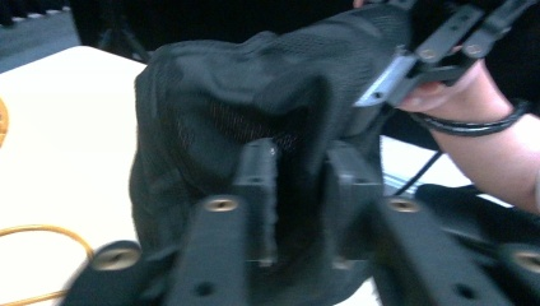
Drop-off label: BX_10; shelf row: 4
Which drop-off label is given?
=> BX_10
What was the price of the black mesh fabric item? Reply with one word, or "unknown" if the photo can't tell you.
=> Unknown
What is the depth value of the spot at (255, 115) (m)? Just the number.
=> 0.120
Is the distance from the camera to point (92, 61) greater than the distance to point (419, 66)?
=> Yes.
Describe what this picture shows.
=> A black mesh fabric item is held up over a white surface by dark mechanical grippers, with a person's hand and wrist visible on the right and a yellow-orange cord on the left.
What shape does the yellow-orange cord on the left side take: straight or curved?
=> Curved, like a loop
